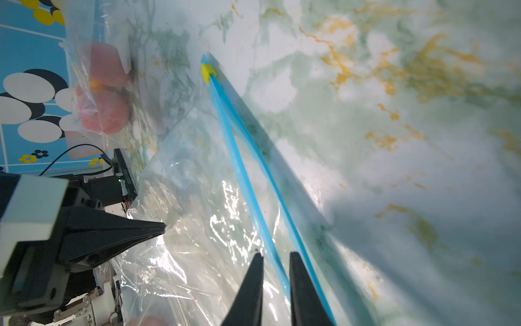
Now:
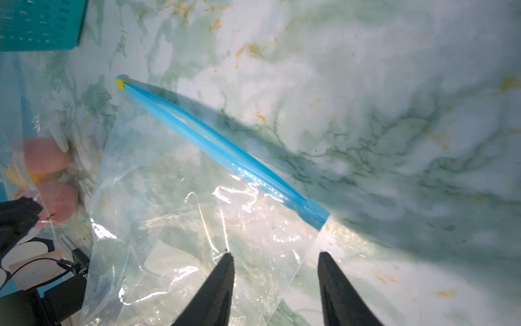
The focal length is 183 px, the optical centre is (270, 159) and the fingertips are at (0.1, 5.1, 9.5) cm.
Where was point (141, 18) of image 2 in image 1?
[268, 15]
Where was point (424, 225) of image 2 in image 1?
out of view
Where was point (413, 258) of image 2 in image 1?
out of view
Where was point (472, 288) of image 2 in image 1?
out of view
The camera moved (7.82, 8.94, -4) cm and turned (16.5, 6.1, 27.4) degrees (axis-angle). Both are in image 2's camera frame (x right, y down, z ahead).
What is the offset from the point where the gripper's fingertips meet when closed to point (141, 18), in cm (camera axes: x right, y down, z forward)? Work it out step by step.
Match in image 1: (268, 15)
Lens distortion: small
Corrected for the turn = (268, 15) rotated by (-16.5, -6.1, -27.4) degrees = (204, 101)
Shift in y = 101 − 18 = 83 px
Pixels from centre = 101 − 159 = -58 px
Depth = (focal length × move down − pixels from centre × move ahead) ÷ shift = (183 × 8.94 − (-58) × (-4)) ÷ 83 = (1636.02 − 232) ÷ 83 = 1404.02 ÷ 83 = 16.9 cm
Right of the camera ≈ -12.0 cm
Down from the camera ≈ -12.2 cm
Offset = (right, down, depth) − fingertips = (-12.0, -12.2, 16.9) − (0.1, 5.1, 9.5) = (-12.1, -17.3, 7.4) cm
Would the fingertips close on that exact spot? no
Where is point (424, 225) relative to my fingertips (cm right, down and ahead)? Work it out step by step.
Match in image 1: out of view, so can't triangulate
Estimated depth ≈ 9.7 cm
Right of the camera ≈ 8.2 cm
Down from the camera ≈ 3.3 cm
Offset = (right, down, depth) − fingertips = (8.2, 3.3, 9.7) − (0.1, 5.1, 9.5) = (8.1, -1.8, 0.2) cm
Would the fingertips close on that exact spot? no
